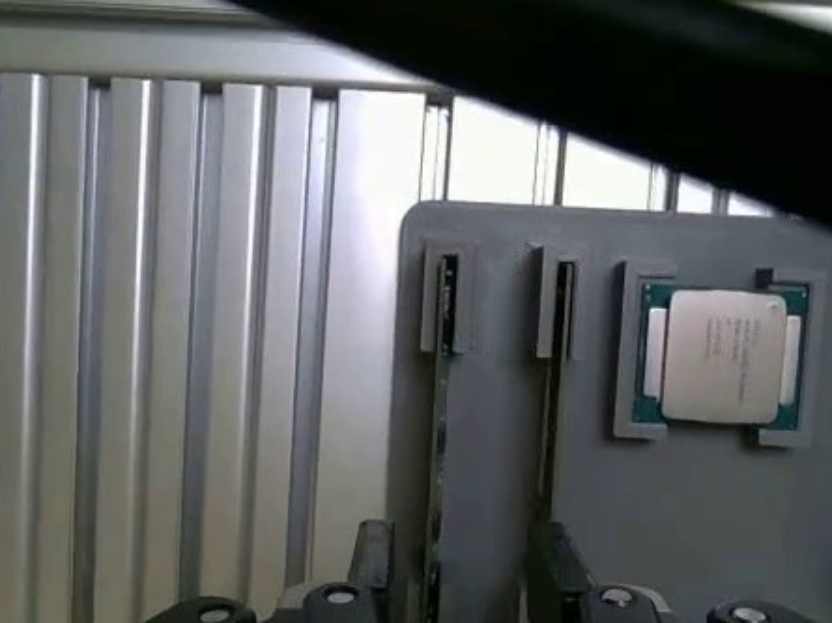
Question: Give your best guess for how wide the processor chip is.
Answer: 1.5 inches

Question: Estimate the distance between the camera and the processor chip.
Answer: 9.2 inches

